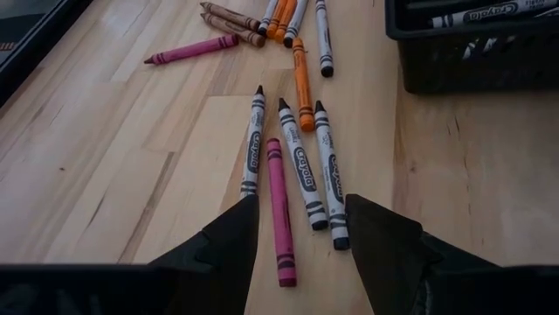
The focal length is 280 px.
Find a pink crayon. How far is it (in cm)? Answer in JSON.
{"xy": [282, 227], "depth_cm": 14.5}
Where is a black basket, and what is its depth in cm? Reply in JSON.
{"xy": [517, 66], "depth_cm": 13.2}
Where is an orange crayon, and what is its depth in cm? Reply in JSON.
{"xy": [301, 75], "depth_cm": 19.4}
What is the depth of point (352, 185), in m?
0.151
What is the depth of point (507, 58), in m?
0.128
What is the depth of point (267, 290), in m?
0.135
